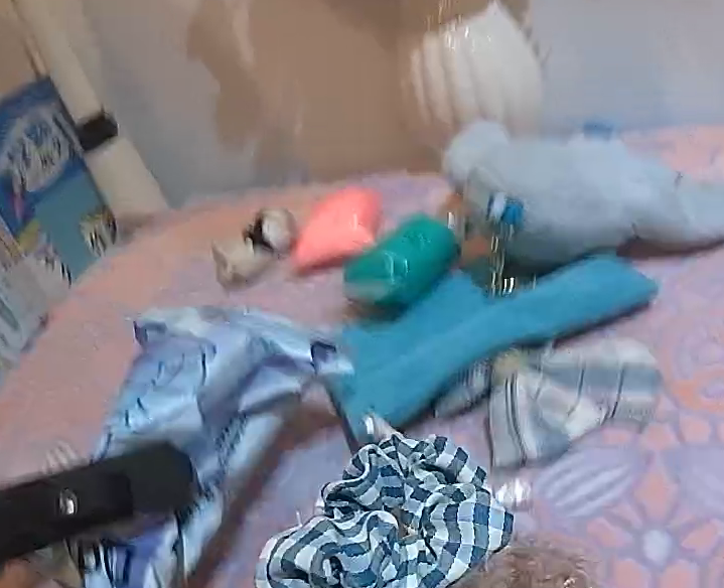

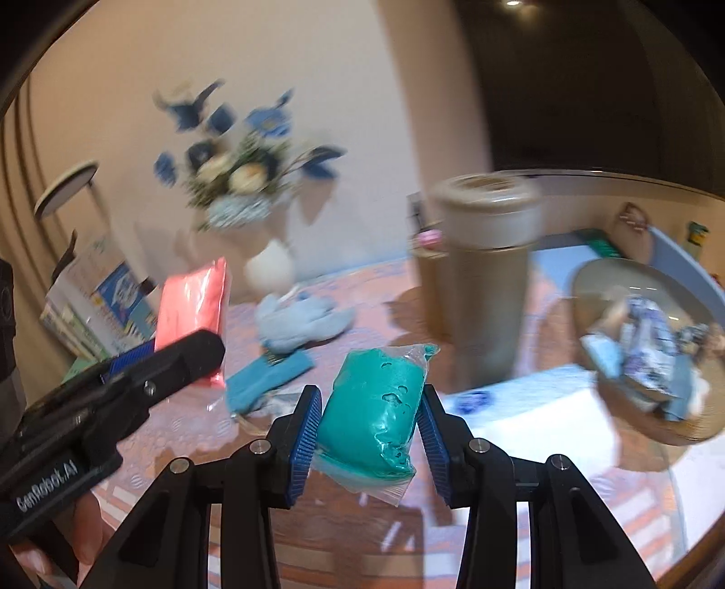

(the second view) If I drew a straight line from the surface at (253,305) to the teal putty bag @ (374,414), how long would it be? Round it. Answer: 47 cm
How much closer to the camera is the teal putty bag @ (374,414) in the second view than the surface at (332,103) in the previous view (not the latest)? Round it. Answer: 40 cm
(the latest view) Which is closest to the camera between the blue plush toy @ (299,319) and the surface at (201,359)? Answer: the surface at (201,359)
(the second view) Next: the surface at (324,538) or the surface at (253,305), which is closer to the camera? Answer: the surface at (324,538)
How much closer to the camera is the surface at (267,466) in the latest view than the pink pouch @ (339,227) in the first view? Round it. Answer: 28 cm
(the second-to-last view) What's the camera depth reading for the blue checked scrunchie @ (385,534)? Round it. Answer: 11 cm
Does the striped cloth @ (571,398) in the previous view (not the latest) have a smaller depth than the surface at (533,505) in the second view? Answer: no
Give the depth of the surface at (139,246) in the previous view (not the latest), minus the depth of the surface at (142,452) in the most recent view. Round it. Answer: 20 cm
